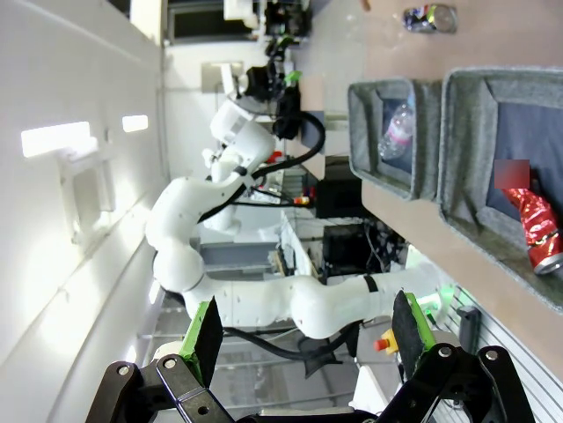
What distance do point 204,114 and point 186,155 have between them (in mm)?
801

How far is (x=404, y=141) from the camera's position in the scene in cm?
59.7

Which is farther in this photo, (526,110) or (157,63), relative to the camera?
(157,63)

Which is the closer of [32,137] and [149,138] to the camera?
[32,137]

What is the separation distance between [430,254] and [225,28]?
561.0 cm

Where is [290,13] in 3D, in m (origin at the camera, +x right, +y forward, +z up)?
(0.073, 3.661, 2.692)

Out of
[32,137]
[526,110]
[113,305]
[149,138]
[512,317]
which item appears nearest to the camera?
[526,110]

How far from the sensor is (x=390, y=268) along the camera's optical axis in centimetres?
265.4

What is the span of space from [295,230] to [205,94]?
12.357 ft

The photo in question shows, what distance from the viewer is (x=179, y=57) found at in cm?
496.5

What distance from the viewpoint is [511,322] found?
0.360 metres

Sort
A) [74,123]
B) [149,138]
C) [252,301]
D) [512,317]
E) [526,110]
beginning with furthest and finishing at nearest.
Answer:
[149,138], [74,123], [252,301], [512,317], [526,110]

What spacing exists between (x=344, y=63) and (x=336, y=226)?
5.091 feet

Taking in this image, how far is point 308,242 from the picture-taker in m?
2.771

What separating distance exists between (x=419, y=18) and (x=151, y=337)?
4.118m

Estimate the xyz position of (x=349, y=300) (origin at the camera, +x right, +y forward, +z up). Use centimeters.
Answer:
(15.3, 73.2, -19.7)

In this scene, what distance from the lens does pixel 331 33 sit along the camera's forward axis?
3.014m

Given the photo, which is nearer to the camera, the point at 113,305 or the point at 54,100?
the point at 54,100

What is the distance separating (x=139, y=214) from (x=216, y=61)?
2.991m

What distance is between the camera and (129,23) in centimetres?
335.4

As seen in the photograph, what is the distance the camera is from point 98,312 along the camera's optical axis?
8.132 ft

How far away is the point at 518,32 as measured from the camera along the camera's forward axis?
0.950ft

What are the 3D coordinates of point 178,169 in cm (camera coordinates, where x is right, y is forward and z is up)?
(-193.4, 554.1, 86.0)
